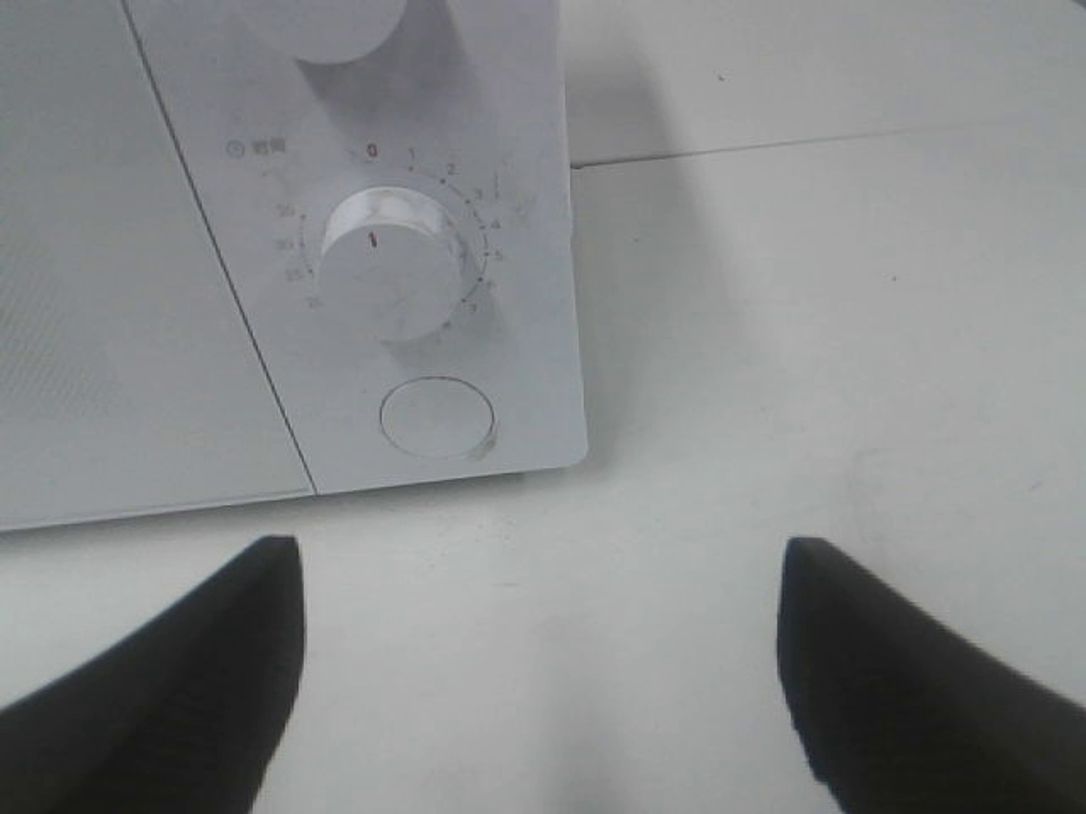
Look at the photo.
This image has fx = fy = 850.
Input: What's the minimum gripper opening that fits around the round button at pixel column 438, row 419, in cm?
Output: Something like 3.5 cm.
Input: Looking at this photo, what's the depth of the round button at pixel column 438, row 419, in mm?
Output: 265 mm from the camera.
